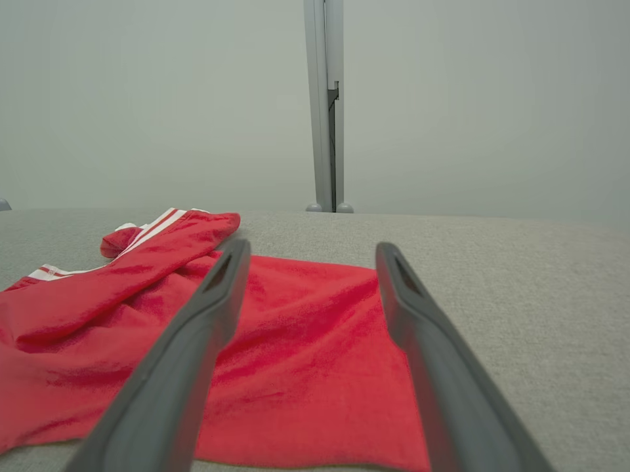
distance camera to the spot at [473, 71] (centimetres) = 55
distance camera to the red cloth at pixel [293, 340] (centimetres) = 22
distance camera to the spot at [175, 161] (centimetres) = 75
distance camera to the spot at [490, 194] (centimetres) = 66
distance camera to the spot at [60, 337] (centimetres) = 23
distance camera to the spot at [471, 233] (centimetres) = 37
